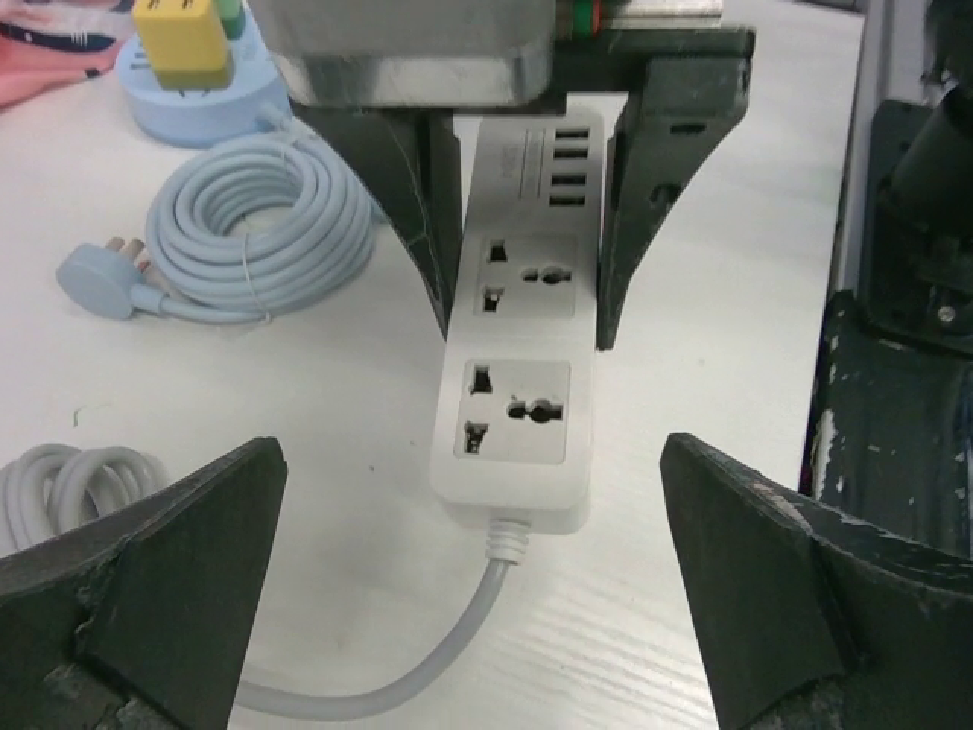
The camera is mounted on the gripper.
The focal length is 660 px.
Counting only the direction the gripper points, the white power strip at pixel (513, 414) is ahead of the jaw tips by 3.9 centimeters.
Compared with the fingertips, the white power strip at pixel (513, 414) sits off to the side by 1.2 centimeters to the right.
